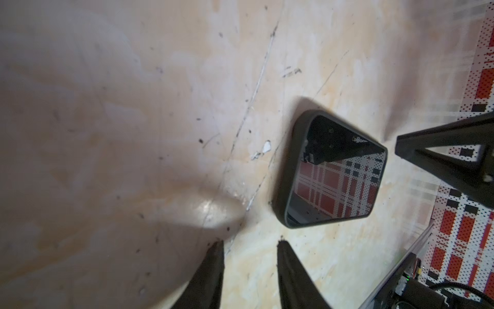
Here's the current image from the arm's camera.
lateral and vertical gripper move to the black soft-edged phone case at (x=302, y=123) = right by 3.5 centimeters / up by 5.4 centimeters
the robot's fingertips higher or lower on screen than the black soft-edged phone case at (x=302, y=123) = lower
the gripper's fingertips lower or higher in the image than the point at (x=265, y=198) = lower
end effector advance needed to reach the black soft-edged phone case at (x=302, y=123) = 4.4 centimeters
